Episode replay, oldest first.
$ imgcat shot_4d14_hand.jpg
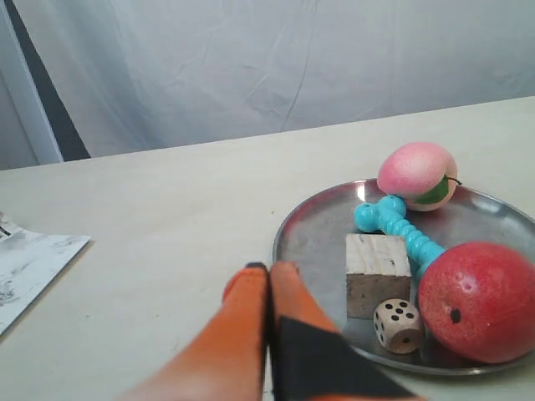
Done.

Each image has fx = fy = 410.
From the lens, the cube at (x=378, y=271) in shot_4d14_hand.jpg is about 32.8 cm away.
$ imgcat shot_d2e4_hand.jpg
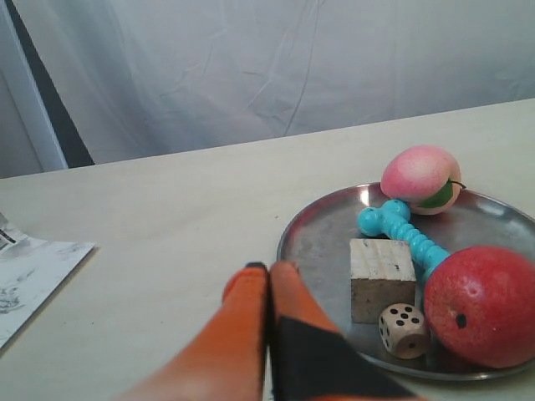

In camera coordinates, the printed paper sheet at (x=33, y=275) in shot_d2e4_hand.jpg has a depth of 43.9 cm.
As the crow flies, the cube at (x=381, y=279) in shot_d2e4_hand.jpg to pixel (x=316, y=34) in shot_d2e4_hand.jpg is 58.6 cm.
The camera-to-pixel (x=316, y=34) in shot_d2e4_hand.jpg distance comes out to 78.8 cm.
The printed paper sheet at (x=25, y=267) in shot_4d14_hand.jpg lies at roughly 43.9 cm from the camera.
